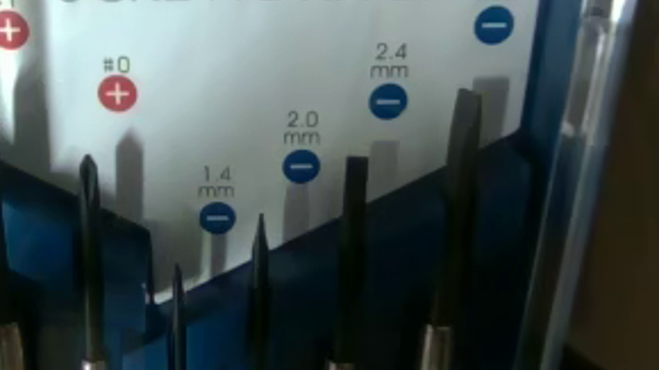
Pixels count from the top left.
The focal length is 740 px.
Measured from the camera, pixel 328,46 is 73 mm away.
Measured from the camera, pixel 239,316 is 84 mm away.
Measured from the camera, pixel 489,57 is 76 mm away.
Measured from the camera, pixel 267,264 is 83 mm away.
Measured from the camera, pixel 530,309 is 86 mm away.
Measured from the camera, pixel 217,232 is 82 mm away.
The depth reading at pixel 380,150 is 80 mm.
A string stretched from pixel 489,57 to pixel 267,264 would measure 32 mm.
